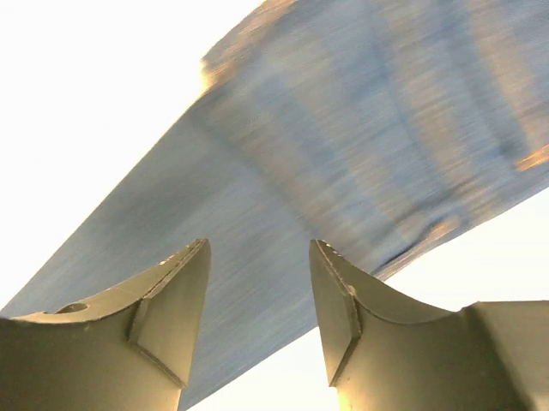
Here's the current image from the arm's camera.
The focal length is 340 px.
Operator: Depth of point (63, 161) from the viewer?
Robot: The distance from the camera to point (63, 161) is 190 mm.
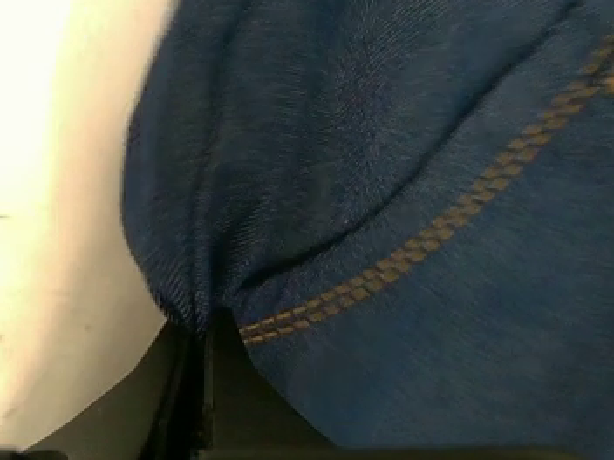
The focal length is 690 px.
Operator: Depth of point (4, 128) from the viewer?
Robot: The distance from the camera to point (4, 128) is 152 mm.
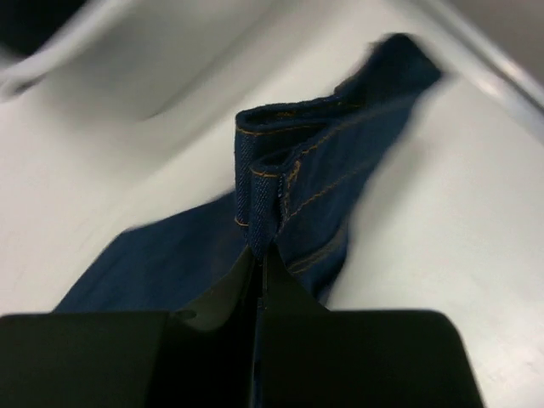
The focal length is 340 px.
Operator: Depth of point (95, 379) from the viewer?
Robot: The distance from the camera to point (95, 379) is 31 mm.
